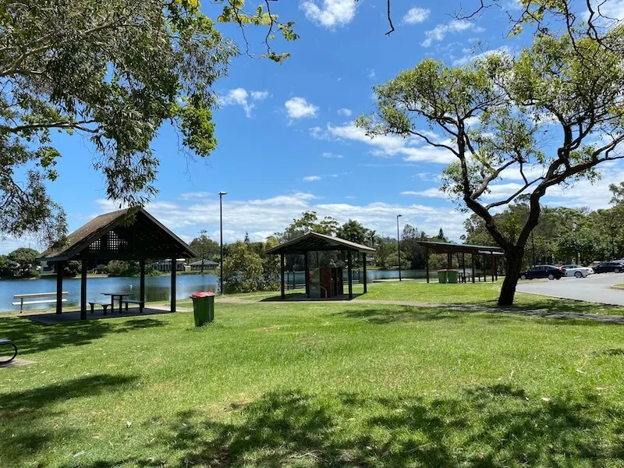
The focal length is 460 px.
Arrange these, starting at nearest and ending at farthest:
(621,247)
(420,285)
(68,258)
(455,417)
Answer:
(455,417) < (68,258) < (420,285) < (621,247)

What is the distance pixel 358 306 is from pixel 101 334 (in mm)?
8940

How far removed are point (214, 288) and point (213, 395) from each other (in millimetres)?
37433

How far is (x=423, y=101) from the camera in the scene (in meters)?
17.4

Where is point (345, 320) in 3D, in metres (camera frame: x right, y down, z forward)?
(0.95, 2.43, 12.78)

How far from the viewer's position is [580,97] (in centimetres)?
1412

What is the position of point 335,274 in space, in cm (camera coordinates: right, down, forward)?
(120, 210, 2392)

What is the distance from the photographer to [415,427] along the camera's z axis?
166 inches

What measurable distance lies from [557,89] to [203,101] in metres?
10.9

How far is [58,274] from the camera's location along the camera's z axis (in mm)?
18797

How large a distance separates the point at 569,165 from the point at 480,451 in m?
15.1

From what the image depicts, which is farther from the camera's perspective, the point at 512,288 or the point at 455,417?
the point at 512,288

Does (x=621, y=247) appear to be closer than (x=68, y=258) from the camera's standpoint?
No

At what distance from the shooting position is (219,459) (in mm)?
3732

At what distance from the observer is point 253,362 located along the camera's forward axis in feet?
24.1

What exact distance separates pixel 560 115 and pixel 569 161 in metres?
1.77

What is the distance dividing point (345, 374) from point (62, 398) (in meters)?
3.65

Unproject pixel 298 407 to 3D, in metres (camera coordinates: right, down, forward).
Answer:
(-0.15, 1.86, 4.92)

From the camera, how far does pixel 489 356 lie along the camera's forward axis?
7.05 meters

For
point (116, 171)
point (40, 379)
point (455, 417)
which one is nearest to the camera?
point (455, 417)

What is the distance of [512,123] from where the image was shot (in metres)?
16.9

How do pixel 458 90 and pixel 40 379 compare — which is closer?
pixel 40 379

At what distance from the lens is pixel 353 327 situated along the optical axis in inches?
440
